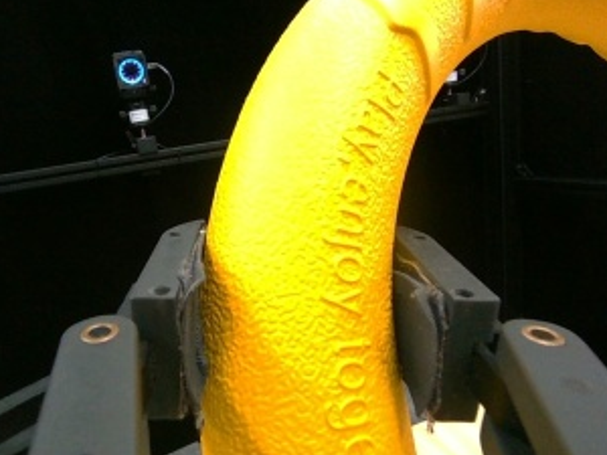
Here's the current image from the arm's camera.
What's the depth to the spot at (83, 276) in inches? 38.9 inches
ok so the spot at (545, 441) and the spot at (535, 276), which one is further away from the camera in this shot the spot at (535, 276)
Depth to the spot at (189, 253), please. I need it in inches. 3.3 inches
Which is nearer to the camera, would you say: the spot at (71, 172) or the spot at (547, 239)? the spot at (71, 172)
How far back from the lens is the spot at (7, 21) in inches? 33.0 inches
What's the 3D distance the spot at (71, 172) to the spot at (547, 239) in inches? 49.1 inches
